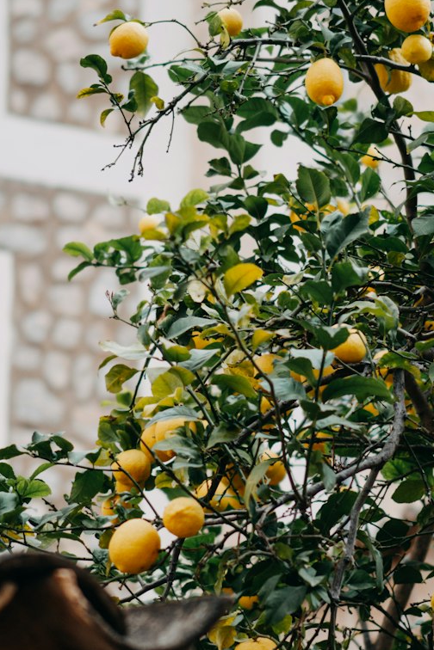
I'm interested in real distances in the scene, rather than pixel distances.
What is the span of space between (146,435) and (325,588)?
0.58m

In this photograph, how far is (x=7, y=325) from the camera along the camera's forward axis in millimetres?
8905

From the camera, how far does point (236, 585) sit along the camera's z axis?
357cm

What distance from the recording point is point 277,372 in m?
3.28

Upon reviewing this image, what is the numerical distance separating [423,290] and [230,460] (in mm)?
570

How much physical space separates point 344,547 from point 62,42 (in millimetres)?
6249

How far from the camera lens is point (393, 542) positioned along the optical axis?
12.7 ft

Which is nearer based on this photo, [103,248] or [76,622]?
[76,622]

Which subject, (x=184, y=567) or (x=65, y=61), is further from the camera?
(x=65, y=61)

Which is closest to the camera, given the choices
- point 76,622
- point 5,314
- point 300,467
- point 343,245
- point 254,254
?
point 76,622

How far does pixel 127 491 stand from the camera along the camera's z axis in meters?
3.83

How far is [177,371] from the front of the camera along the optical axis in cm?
329

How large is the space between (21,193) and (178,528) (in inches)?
235

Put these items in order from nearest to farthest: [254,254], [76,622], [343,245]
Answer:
[76,622], [343,245], [254,254]

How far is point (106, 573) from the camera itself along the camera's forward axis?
12.5 ft

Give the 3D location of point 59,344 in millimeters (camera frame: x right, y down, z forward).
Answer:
(-742, 92, 8974)

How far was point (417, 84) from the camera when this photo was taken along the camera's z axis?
9.39 m

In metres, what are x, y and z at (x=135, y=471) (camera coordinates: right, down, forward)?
(-0.16, 0.28, 3.68)

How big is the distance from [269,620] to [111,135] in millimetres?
6374

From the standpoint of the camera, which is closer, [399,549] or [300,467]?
[399,549]

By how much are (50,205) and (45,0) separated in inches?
42.1

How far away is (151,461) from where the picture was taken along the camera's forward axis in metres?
3.68

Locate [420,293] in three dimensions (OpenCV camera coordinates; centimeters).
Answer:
(41, -6, 384)
